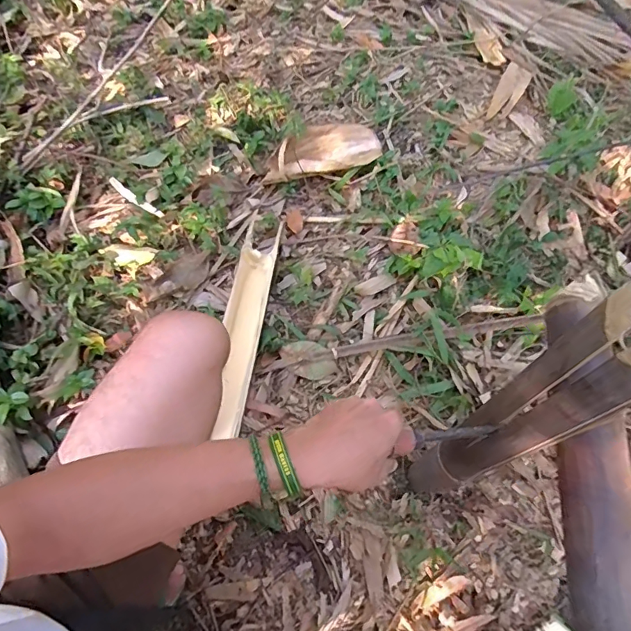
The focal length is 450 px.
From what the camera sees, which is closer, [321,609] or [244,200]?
[321,609]

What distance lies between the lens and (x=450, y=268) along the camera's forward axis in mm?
897

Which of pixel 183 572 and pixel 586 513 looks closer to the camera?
pixel 586 513

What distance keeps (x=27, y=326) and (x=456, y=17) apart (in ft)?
5.181

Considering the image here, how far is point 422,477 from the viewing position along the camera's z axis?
75.3 cm

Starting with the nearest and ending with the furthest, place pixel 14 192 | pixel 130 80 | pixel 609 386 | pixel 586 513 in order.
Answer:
pixel 609 386 → pixel 586 513 → pixel 14 192 → pixel 130 80

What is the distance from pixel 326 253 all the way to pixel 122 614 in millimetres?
741

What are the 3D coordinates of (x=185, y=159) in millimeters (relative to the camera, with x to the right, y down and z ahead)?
(-319, -382, 1101)

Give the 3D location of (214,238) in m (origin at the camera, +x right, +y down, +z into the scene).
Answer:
(-0.226, -0.172, 1.005)

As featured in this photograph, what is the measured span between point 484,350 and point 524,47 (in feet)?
3.616

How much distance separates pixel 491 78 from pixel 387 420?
1.270 meters

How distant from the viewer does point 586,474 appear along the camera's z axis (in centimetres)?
47.3

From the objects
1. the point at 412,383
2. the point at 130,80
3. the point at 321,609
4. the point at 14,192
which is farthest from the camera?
the point at 130,80

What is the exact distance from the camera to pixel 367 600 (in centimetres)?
70.4

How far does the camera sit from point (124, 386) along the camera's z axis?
48.8 cm

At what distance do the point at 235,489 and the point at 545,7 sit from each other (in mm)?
1831

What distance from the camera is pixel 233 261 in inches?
39.59

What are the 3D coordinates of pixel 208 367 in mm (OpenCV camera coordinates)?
(-122, 60, 514)

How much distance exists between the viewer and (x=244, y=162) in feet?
3.675

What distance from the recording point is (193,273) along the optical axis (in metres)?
0.954

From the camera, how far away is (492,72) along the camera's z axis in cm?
133.0

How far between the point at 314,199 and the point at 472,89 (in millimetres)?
599

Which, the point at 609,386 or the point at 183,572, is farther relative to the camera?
the point at 183,572
